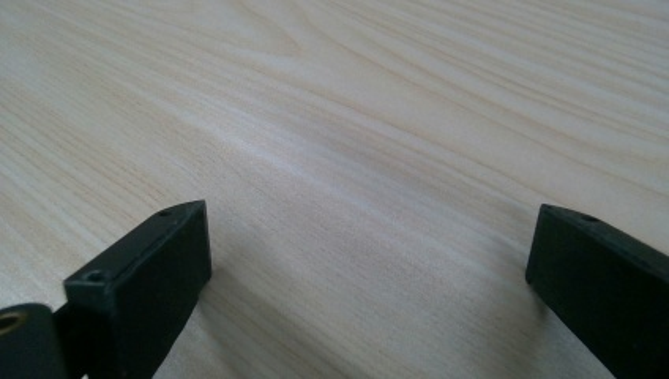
Is the point at (365, 311) more remote from the camera than the point at (141, 357)? (yes/no)
yes

Give the 3D distance separating the point at (347, 198) and the point at (486, 297). [inches] No need to be exact.
2

Estimate the camera's range to the point at (347, 198). [inches] No need to be exact.
4

What distance separates the point at (363, 165) from the camera, in inches? No need to be exact.
5

Tell me the distance between the camera and the point at (194, 258). [inches] No need to be exact.
3

Quick one: depth of the point at (444, 100), in inches? No need to be exact.
5

Depth estimate for the point at (486, 297), please. [inches] No need to be exact.
4

How far do you reckon the point at (141, 357) is from the point at (365, 311), in inches? No need to be exact.
2

